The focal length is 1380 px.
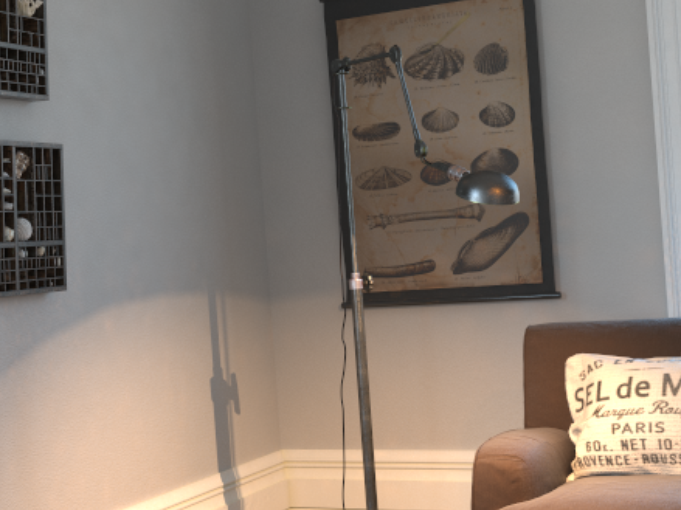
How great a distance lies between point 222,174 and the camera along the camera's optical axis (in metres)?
4.88

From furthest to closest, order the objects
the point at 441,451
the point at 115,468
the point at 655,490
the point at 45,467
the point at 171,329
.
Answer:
the point at 441,451 → the point at 171,329 → the point at 115,468 → the point at 45,467 → the point at 655,490

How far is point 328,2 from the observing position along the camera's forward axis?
499 cm

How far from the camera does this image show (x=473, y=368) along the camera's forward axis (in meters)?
4.88

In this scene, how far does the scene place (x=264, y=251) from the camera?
5148 mm

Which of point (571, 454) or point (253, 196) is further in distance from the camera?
point (253, 196)

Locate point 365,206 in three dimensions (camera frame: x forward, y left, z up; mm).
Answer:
(4965, -86, 172)

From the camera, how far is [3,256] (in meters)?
3.56

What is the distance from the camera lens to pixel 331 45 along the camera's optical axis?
4.99 metres

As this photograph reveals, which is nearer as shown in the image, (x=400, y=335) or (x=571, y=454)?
(x=571, y=454)

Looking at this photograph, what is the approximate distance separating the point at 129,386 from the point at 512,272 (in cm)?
140

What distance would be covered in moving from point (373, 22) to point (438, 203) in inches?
27.0

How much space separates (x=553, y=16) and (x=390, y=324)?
1.21m

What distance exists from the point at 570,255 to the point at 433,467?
0.89 metres

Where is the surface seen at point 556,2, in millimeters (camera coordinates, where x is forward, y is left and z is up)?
(4723, -717, 849)

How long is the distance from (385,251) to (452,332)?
370 millimetres

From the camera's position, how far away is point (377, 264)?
16.3 ft

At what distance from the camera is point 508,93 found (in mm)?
4756

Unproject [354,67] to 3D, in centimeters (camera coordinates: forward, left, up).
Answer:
(496, -5, 67)

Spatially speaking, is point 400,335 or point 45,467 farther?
point 400,335

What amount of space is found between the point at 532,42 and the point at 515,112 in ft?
0.78

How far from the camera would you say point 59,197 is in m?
3.80

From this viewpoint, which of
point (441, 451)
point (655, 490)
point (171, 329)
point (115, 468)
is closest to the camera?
point (655, 490)
